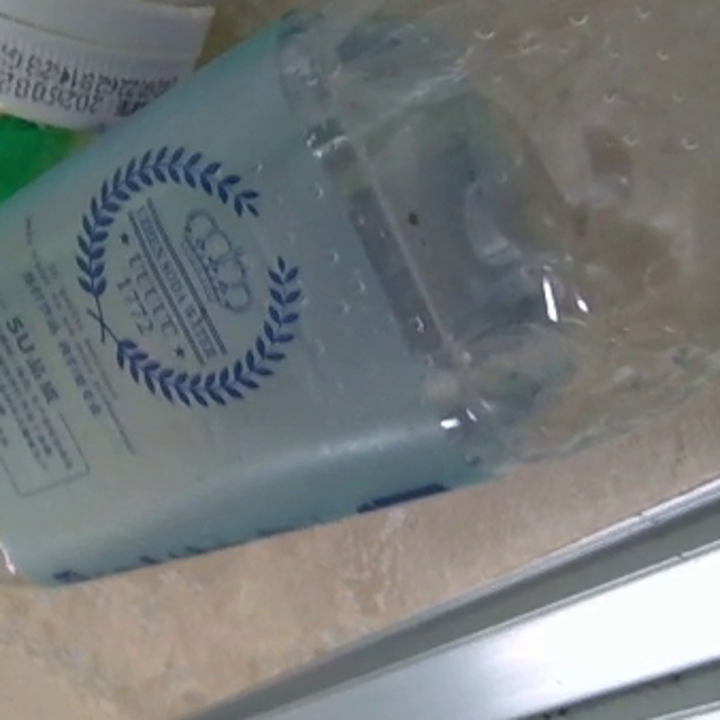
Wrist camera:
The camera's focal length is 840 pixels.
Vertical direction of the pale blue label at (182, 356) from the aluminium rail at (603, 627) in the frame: up
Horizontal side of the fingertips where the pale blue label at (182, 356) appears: left
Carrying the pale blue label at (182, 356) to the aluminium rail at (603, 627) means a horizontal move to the right in the frame.
